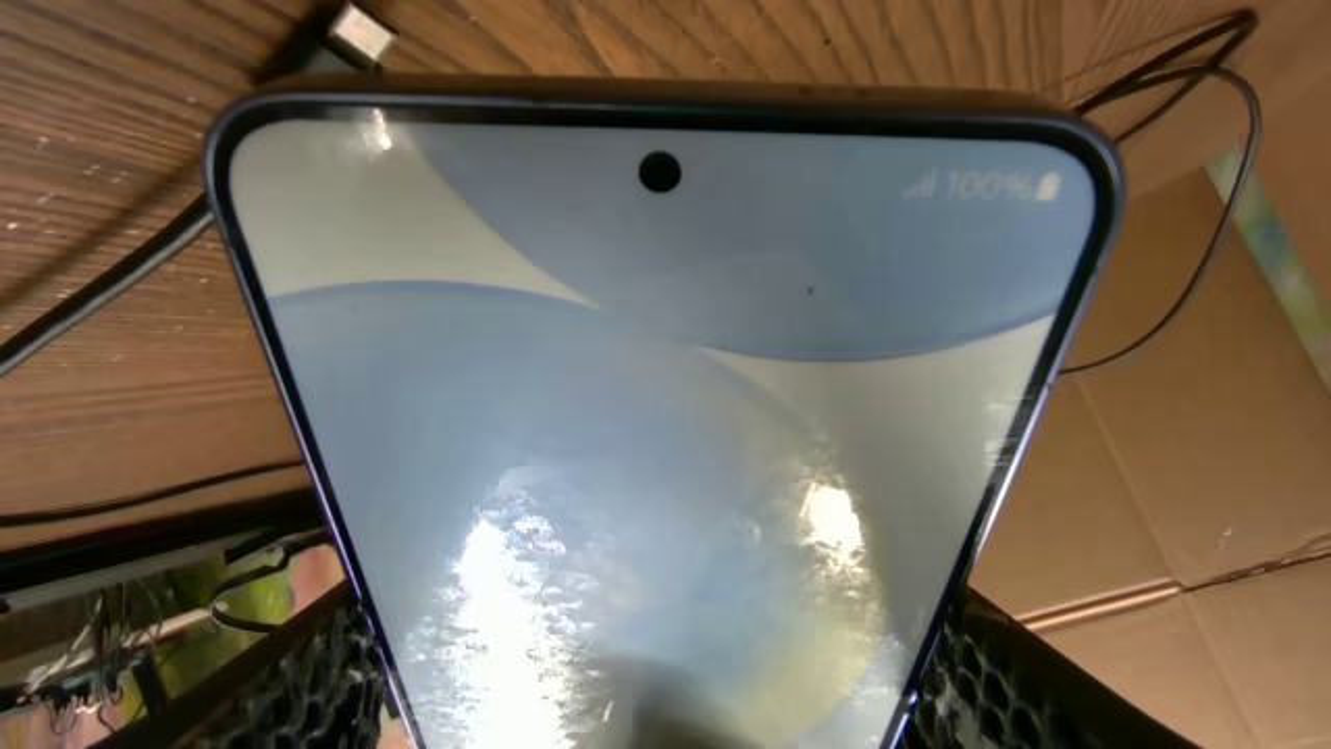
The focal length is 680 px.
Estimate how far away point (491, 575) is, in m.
0.078
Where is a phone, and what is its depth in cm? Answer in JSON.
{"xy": [668, 313], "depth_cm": 6.0}
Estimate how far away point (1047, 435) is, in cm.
84.7
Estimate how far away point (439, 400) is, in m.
0.066
